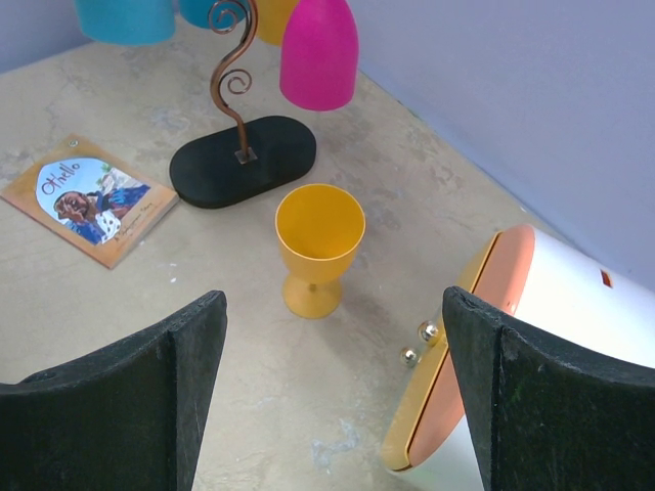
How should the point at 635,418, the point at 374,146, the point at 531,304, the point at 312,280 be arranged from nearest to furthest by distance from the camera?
1. the point at 635,418
2. the point at 531,304
3. the point at 312,280
4. the point at 374,146

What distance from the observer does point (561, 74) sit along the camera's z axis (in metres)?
0.50

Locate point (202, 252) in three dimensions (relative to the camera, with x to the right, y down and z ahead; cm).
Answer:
(-17.3, 0.2, 52.5)

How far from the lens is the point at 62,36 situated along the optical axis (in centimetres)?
69.7

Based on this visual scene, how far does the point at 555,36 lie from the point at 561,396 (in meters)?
0.55

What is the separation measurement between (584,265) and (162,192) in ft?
1.64

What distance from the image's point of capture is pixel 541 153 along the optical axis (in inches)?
22.68

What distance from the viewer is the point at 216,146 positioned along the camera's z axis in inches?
23.15

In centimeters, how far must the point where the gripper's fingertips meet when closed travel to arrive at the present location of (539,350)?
7.9

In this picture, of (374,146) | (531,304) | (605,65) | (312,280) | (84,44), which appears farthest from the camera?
(84,44)

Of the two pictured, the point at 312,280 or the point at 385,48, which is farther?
the point at 385,48

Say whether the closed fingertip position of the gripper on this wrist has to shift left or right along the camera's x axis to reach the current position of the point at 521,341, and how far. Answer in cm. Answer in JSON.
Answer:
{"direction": "right", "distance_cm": 4.3}

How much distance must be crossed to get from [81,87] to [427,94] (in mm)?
568

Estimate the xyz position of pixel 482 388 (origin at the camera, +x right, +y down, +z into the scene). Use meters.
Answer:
(0.041, 0.038, 0.110)

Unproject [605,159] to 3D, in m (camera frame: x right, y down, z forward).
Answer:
(0.351, -0.119, 0.514)

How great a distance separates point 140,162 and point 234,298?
0.859 feet

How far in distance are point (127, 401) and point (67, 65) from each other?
2.591 feet

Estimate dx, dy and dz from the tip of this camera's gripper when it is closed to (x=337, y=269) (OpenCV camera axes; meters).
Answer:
(0.004, 0.002, 0.230)

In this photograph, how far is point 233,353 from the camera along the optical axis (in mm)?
468

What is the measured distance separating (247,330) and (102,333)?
165 millimetres

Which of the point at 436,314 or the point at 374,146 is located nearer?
the point at 436,314

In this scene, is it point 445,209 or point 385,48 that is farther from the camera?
point 385,48

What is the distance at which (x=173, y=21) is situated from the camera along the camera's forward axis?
1.249ft

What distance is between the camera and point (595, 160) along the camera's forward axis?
1.719ft

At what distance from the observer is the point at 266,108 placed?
0.66 meters

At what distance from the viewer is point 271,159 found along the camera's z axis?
0.59 m

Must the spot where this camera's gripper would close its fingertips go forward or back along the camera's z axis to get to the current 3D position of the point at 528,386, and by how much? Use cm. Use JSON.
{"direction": "back", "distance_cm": 6.6}
